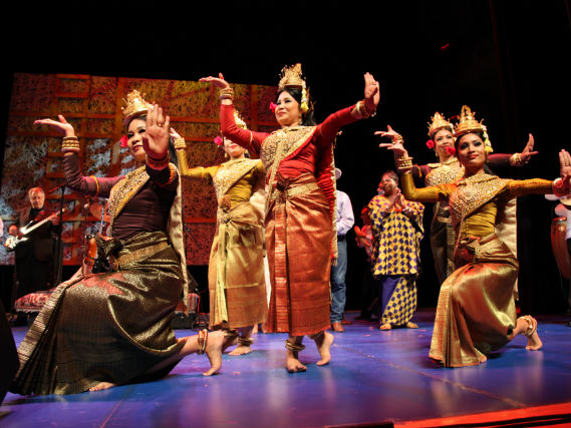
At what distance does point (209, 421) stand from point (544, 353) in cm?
245

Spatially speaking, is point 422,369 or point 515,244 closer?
point 422,369

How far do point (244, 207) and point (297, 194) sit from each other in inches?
39.7

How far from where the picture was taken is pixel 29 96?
7.22 meters

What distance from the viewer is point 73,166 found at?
2.58m

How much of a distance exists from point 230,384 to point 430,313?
557 centimetres

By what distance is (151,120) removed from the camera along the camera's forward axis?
211 cm

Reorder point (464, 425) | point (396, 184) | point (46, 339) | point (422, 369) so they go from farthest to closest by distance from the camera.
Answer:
point (396, 184) → point (422, 369) → point (46, 339) → point (464, 425)

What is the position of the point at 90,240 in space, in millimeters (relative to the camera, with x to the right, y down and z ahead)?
(-2340, 313, 5396)

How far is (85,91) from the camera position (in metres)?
7.38

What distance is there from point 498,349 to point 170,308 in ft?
6.87

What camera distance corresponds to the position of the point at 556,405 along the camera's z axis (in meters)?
1.70

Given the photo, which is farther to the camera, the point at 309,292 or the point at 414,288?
the point at 414,288

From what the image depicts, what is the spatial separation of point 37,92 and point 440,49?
21.0 ft

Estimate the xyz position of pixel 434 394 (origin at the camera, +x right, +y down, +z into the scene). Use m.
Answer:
(0.63, 0.77, 1.92)

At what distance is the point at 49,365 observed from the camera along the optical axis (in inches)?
80.4

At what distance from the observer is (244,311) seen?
333 centimetres

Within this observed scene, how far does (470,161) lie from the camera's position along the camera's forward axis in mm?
3219

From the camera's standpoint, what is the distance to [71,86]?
7.39 m

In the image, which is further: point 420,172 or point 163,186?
point 420,172

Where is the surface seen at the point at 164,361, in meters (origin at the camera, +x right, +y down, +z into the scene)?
(-0.61, 0.74, 2.26)

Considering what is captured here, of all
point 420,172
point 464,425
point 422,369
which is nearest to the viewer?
point 464,425

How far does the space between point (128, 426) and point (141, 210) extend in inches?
46.0
